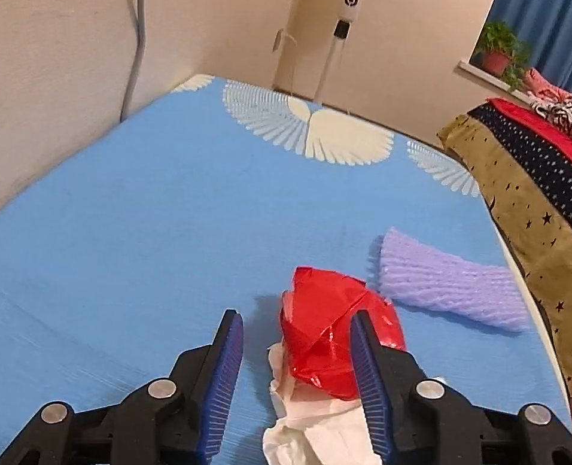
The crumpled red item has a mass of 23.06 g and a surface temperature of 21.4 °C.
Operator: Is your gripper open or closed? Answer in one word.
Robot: Open
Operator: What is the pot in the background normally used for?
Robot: Holding a growing plant
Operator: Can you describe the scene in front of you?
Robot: I see a blue surface with pale fan-shaped patterns along its far edge, and a few soft or crumpled items lying on it in red, white and purple. Behind it are a beige wall, a potted plant and some patterned fabric.
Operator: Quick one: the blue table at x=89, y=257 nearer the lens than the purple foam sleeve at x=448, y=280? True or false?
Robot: true
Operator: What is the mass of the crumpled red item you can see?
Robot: 23.06 g
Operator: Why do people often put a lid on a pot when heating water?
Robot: A lid keeps the heat in, so the water boils faster.
